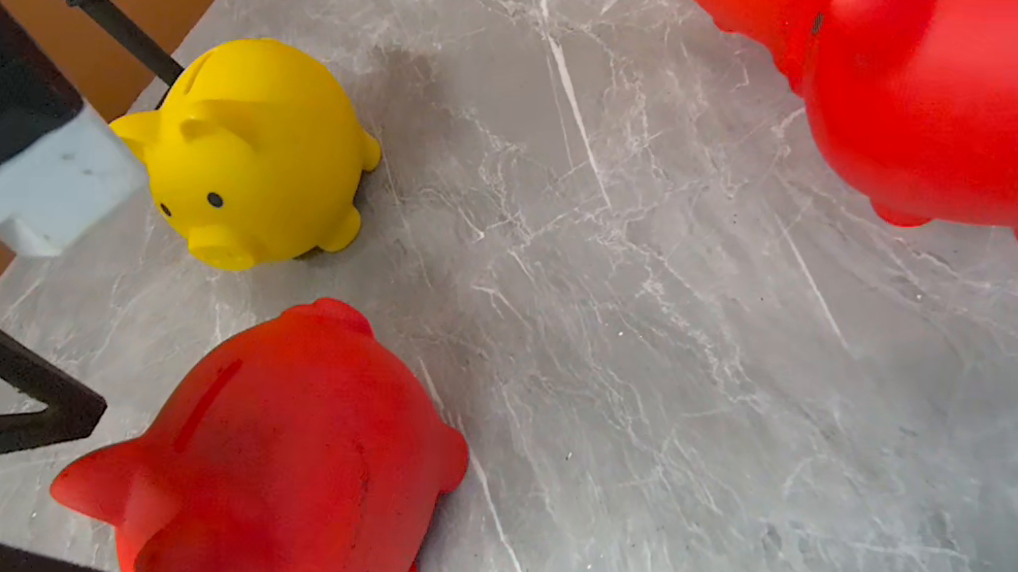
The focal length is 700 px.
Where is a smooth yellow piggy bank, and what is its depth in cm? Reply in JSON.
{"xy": [256, 152], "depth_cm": 33.1}
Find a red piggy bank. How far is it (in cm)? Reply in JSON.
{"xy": [270, 495], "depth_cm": 21.6}
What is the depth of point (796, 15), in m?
0.286
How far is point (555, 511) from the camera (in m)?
0.273
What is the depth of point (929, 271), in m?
0.257
